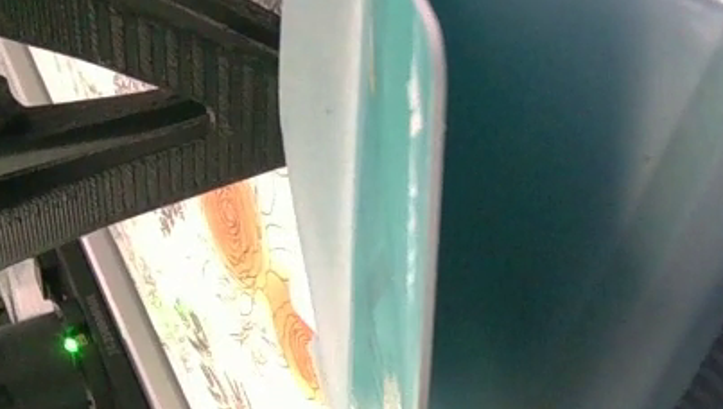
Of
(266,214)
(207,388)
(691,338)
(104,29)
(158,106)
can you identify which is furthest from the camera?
(207,388)

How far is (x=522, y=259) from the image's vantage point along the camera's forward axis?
97 millimetres

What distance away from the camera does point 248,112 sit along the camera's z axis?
0.115m

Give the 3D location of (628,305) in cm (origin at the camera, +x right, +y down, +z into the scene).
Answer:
(3.0, 1.1, 8.3)

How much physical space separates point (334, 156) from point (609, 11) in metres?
0.048

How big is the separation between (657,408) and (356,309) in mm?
47

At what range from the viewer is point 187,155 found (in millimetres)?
117

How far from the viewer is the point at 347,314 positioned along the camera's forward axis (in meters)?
0.119

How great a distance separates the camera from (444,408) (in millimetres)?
123

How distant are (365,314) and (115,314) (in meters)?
0.257

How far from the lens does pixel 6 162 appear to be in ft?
0.411

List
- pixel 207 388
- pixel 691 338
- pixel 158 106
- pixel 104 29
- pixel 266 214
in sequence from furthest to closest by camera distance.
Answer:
pixel 207 388 > pixel 266 214 > pixel 158 106 > pixel 104 29 > pixel 691 338

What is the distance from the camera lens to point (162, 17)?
107mm

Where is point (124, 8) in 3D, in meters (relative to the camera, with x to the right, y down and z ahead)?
(-0.031, -0.026, 0.105)

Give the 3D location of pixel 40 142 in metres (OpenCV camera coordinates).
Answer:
(-0.053, -0.010, 0.130)

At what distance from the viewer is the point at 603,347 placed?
0.088 m

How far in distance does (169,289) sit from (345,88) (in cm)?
17.4

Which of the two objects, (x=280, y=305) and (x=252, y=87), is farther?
(x=280, y=305)

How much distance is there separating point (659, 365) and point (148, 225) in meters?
0.212

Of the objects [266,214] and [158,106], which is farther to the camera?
[266,214]

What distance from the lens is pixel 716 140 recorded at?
0.227 ft

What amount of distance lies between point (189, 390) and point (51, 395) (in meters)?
0.092

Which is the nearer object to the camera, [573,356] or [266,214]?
[573,356]
